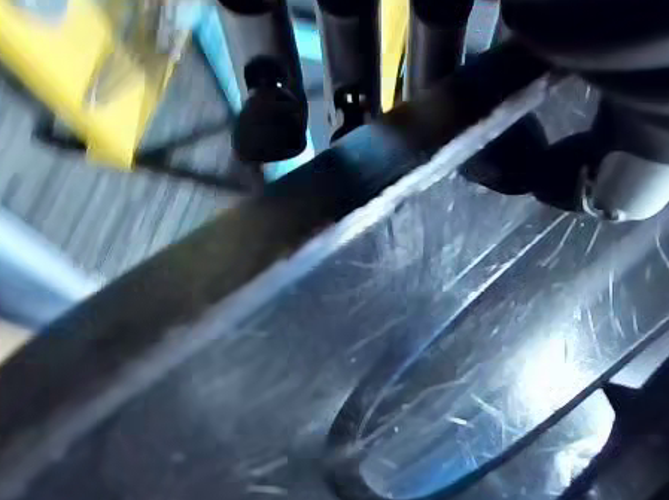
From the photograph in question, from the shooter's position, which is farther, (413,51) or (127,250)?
(127,250)

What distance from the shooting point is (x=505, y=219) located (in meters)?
0.158

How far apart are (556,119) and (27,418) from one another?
0.140m

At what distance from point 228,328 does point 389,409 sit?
0.337 feet

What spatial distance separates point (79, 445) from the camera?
0.298 feet

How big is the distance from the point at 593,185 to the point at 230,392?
9.3cm

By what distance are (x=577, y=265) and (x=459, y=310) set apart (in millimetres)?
60

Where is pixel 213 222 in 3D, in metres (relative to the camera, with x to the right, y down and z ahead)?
(-0.024, -0.006, 0.097)

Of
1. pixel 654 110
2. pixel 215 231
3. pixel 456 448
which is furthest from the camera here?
pixel 456 448

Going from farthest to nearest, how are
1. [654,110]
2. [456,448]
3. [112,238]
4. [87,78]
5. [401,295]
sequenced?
[112,238], [87,78], [456,448], [401,295], [654,110]

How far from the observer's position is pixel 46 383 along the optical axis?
7.8 cm

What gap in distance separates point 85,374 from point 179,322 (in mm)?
15

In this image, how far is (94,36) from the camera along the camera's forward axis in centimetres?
64.0

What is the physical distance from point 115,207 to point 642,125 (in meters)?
1.007

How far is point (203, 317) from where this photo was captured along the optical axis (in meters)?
0.081

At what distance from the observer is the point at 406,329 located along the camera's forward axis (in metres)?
0.158

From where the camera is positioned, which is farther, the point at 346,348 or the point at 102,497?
the point at 346,348

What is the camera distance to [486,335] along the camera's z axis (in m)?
0.179

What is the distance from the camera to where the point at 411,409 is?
0.176 metres

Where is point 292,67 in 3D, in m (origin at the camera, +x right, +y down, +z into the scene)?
(-0.011, -0.049, 0.127)

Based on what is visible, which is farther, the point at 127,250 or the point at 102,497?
the point at 127,250

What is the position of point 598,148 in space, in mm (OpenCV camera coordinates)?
(55, -21, 92)

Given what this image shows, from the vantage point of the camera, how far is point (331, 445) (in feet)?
0.501
